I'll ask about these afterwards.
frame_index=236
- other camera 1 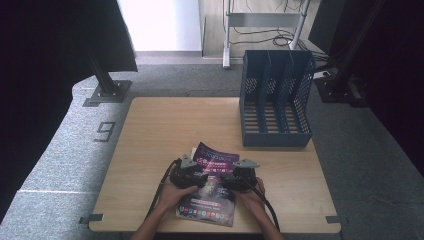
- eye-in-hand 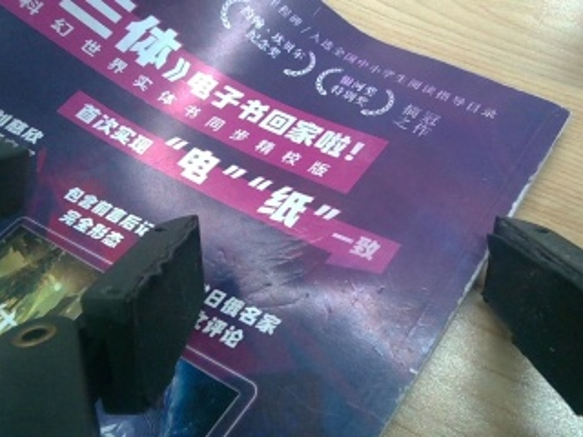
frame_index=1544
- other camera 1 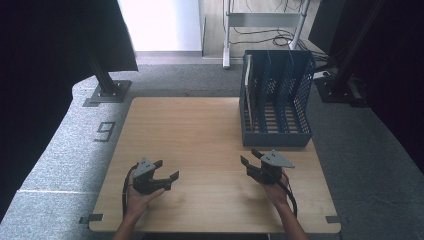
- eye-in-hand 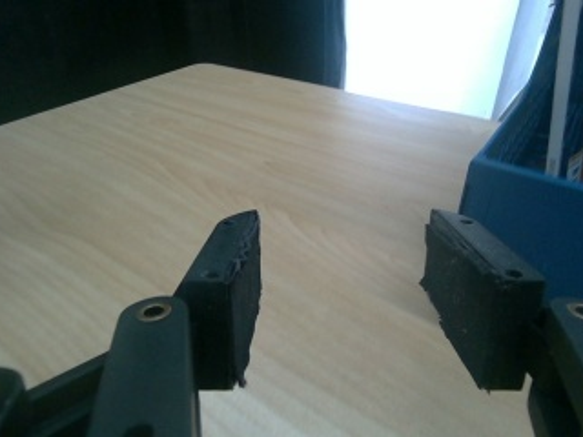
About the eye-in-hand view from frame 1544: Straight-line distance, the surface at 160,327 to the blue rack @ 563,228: 174 mm.
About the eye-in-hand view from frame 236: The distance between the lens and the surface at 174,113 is 137 mm.
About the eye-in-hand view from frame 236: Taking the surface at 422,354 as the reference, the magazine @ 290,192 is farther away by 27 mm.
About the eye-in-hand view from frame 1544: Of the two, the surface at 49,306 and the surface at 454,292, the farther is the surface at 49,306.
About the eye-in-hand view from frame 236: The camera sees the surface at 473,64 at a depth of 146 mm.
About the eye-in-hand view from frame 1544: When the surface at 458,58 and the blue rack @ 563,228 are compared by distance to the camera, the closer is the blue rack @ 563,228.
